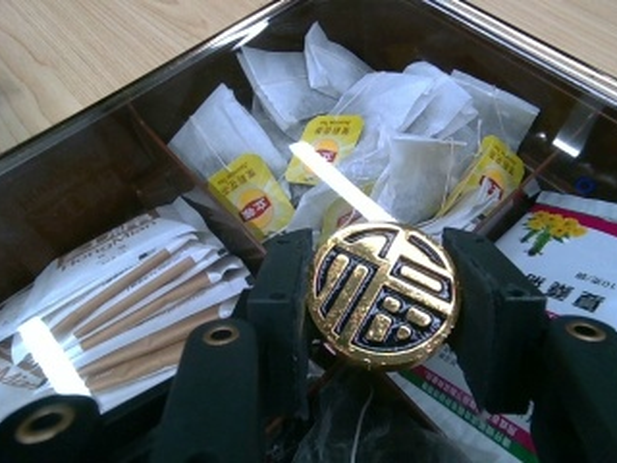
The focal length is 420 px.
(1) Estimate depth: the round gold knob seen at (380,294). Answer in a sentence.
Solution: I'd say 84 mm.
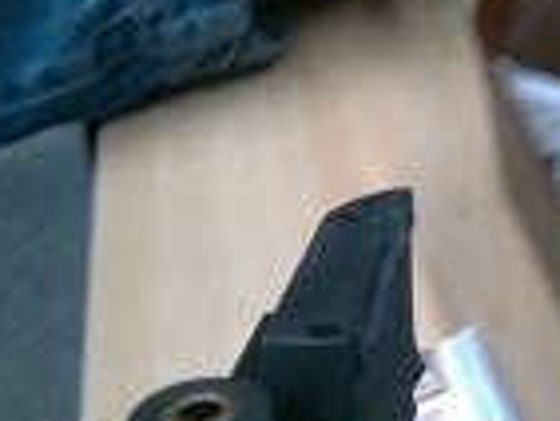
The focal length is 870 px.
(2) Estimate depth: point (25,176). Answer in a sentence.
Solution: I'd say 1522 mm.
